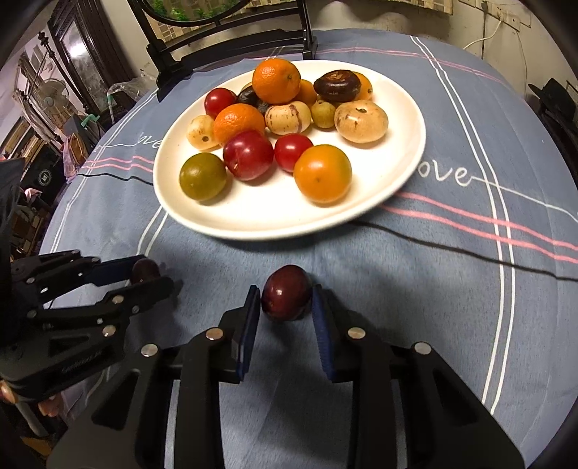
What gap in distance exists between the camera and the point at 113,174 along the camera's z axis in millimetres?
260

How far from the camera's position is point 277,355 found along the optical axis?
11.9 cm

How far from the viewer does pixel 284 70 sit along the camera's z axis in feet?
0.482

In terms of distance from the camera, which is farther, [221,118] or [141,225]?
[141,225]

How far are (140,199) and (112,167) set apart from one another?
0.497ft

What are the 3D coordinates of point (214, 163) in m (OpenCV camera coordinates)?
(-0.053, -0.054, 0.154)

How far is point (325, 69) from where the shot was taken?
212mm

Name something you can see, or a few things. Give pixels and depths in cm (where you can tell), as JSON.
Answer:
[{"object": "white plate", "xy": [274, 220], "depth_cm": 15.3}, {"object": "dark red plum", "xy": [287, 297], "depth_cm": 11.0}, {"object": "black chair", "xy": [216, 47]}]

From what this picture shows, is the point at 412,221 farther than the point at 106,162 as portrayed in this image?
No

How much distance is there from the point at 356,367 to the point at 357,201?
0.317 ft

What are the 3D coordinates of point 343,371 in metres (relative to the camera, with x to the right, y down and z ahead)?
(0.020, 0.046, 0.064)

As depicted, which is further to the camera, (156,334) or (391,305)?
(156,334)

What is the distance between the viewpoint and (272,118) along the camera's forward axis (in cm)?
17.0

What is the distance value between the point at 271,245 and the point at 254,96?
143 mm

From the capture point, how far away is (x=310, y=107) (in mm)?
186

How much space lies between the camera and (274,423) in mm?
97

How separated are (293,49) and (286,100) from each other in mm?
327

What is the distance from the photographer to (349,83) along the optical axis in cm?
14.7
